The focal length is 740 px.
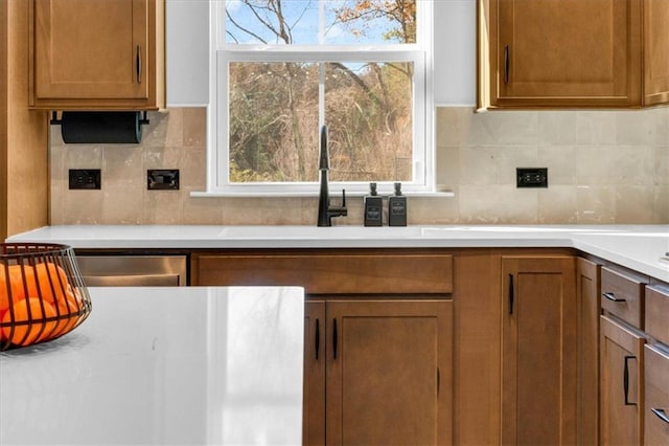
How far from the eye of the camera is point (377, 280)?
8.45 ft

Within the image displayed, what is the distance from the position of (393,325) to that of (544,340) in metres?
0.53

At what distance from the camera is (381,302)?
2574 millimetres

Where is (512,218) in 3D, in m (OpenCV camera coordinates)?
(0.78, -0.02, 3.24)

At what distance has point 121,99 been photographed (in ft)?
9.53

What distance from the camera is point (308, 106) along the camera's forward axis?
328 cm

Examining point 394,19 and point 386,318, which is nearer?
point 386,318

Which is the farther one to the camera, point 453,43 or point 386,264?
point 453,43

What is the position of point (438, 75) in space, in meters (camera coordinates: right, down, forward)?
(0.45, -0.64, 3.20)

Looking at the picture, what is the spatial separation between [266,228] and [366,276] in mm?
651

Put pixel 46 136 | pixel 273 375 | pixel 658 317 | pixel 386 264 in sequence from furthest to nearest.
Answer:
pixel 46 136, pixel 386 264, pixel 658 317, pixel 273 375

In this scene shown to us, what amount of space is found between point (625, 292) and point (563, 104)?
103cm

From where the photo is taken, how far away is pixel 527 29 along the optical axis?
2.88m

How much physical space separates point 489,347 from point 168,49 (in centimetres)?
183

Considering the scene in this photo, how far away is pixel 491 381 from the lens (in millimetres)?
2621

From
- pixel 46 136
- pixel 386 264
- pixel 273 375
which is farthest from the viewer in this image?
pixel 46 136

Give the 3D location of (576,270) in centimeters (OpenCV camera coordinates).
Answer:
(85, 17, 258)

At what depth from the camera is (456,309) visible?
2.61 metres

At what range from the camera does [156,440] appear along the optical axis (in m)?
0.71

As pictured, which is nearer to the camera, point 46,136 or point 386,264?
point 386,264

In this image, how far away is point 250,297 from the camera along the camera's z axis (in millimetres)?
1463

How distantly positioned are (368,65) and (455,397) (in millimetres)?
1502

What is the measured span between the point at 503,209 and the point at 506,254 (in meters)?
0.68
